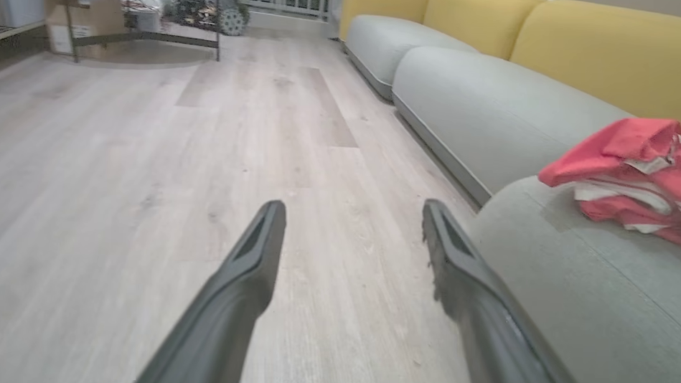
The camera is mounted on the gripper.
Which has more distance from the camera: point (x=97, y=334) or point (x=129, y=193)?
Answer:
That's point (x=129, y=193).
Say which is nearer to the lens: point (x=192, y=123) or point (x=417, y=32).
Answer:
Point (x=192, y=123) is closer to the camera.
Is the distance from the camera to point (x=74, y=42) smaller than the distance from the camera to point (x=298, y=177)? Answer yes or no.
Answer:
no
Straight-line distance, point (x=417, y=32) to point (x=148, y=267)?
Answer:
Estimated: 73.6 inches.
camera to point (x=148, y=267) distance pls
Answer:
30.2 inches, roughly.
